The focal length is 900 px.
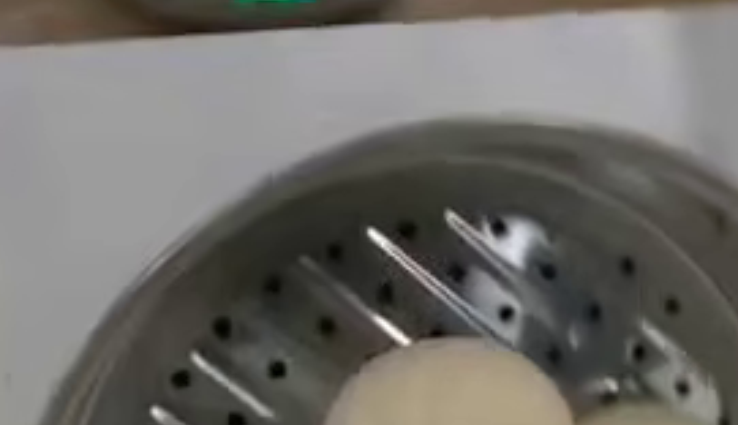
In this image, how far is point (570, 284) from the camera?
338 millimetres

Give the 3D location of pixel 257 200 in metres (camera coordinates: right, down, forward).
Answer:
(-0.030, -0.003, 0.247)

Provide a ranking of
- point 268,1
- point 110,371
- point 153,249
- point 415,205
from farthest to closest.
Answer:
point 268,1, point 153,249, point 415,205, point 110,371

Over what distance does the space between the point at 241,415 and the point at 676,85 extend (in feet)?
1.06

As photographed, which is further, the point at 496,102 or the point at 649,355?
the point at 496,102

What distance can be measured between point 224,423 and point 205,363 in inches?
0.89

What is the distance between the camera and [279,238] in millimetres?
316

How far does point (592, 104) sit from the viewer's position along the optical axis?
500mm

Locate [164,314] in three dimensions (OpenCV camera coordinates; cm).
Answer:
(-6.9, 3.5, 30.6)

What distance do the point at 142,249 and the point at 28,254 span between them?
0.06 meters

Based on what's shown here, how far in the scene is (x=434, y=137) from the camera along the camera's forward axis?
0.26 metres

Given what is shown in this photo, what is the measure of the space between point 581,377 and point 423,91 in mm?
200

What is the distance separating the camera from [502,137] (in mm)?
264

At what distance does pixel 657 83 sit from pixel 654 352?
212 millimetres

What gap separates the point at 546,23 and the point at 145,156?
0.23 metres

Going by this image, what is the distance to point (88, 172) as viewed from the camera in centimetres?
45.5

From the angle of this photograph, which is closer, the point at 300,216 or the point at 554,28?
the point at 300,216

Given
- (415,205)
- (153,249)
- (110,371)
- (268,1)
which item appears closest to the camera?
(110,371)

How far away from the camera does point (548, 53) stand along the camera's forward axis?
49.6 centimetres

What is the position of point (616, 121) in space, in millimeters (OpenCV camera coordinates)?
(139, -51, 502)

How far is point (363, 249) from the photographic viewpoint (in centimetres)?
32.5

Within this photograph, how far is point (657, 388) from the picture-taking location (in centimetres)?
34.4

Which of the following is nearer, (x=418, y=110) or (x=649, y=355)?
(x=649, y=355)
